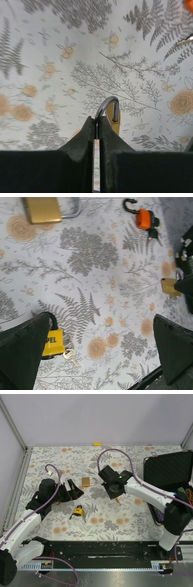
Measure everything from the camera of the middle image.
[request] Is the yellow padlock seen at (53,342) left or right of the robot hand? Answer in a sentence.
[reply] To bring the tool in line with the yellow padlock seen at (53,342), nudge it left.
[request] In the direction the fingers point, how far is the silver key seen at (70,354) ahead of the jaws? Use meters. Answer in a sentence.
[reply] Moving straight along its axis, the tool tip reaches the level of the silver key seen at (70,354) after 0.029 meters.
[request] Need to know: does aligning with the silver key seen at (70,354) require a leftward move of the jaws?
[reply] Yes
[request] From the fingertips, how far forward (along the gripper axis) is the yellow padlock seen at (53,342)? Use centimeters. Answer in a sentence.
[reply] Measured along the approach axis, the fingertips are short of the yellow padlock seen at (53,342) by 2.6 centimeters.
